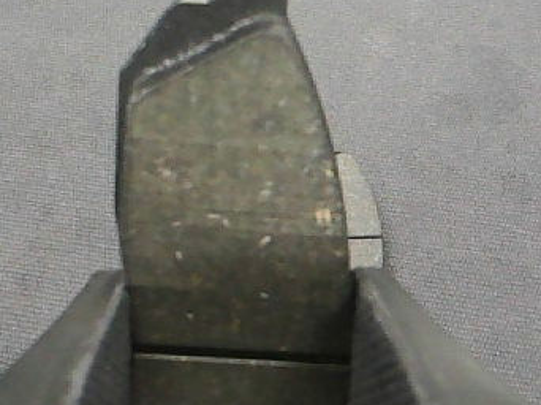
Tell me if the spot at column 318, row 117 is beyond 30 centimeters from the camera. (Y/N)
N

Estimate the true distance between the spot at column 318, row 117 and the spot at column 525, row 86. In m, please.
approximately 0.381 meters

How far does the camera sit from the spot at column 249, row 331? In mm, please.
approximately 119 millimeters

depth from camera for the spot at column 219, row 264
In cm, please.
approximately 11.6 centimeters

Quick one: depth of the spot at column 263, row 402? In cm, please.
approximately 12.0 centimeters

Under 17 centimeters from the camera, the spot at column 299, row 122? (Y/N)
Y

